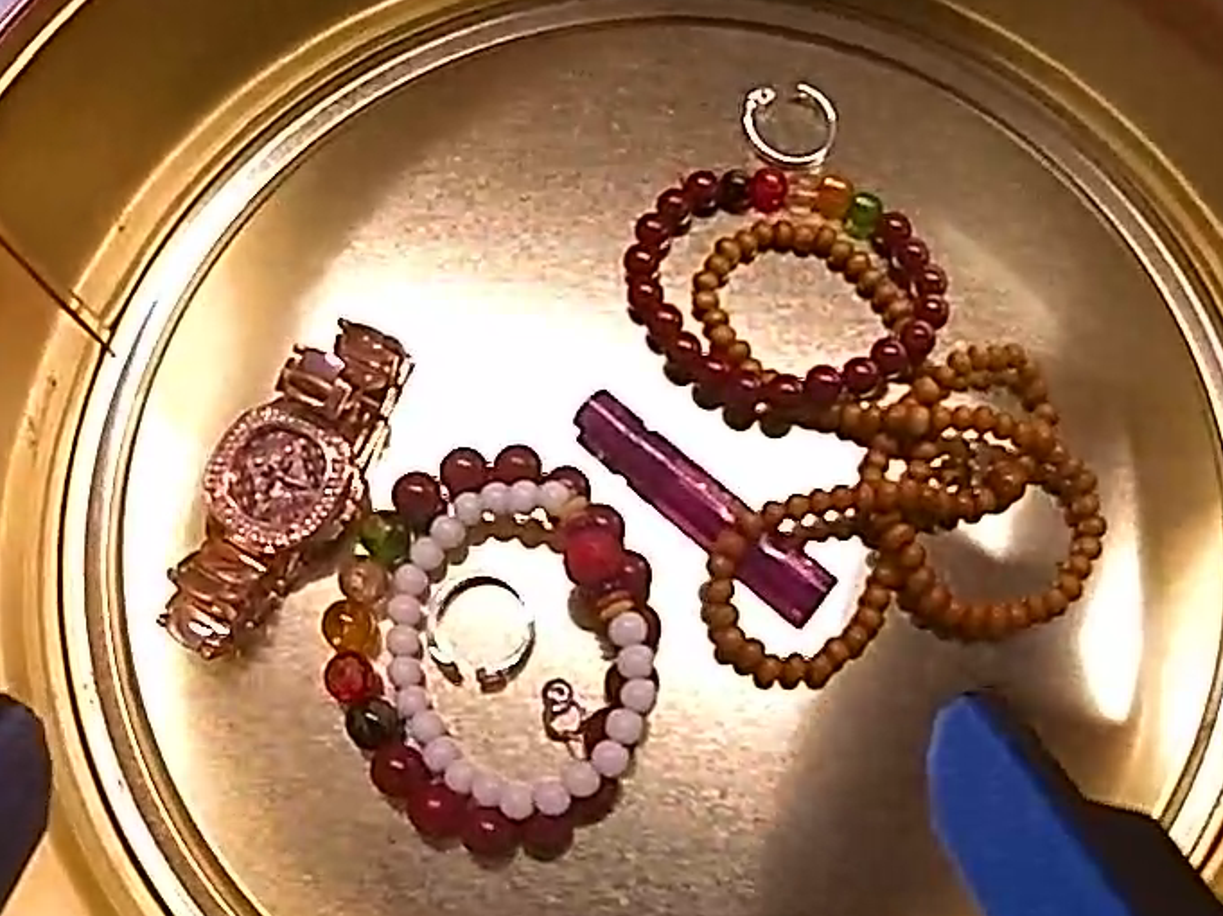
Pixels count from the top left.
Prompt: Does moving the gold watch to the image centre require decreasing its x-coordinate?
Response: no

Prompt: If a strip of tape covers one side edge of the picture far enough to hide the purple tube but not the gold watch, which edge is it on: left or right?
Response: right

